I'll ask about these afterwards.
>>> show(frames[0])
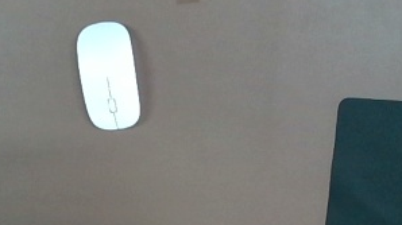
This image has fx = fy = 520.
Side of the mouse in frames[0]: left.
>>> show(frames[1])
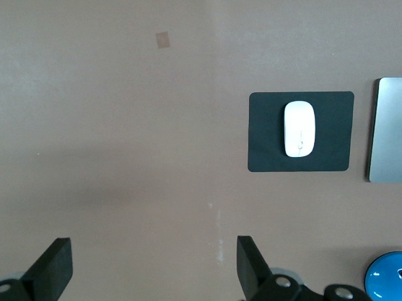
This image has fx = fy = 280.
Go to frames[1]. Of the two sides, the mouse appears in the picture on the right.
